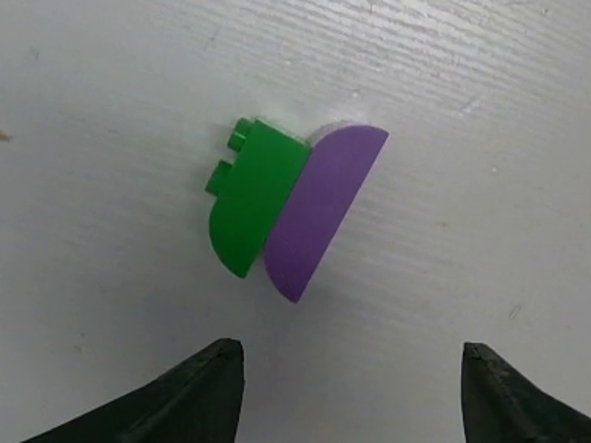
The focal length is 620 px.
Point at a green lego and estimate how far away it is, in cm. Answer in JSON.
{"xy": [252, 187], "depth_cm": 19.1}
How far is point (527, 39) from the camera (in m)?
0.221
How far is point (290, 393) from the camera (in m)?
0.249
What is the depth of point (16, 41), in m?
0.197
